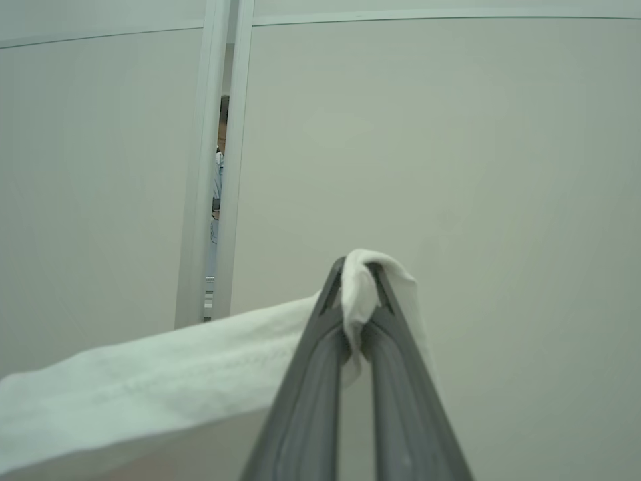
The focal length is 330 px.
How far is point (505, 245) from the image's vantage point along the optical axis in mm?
457

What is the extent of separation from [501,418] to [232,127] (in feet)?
1.868

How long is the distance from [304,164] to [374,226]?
148mm

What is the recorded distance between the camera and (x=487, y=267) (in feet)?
1.508

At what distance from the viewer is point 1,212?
57.3 cm

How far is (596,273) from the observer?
0.430 meters

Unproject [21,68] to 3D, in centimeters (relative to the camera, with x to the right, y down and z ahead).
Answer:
(-52.0, -29.9, 58.5)

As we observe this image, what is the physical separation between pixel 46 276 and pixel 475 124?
0.721m

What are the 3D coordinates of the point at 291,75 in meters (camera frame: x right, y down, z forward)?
(-0.045, -0.260, 0.522)

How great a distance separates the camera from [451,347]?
46.1 cm

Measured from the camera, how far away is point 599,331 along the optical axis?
427 mm

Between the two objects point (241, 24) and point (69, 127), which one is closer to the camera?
point (241, 24)

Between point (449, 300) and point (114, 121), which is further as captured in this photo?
point (114, 121)

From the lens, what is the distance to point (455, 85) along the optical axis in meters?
0.463

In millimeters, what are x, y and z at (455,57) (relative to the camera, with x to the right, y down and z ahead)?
(192, -260, 451)

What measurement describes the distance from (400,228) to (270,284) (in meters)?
0.214

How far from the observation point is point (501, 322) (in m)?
0.453

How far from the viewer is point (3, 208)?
573 mm

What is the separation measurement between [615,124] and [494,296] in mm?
280

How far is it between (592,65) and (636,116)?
8.9 cm
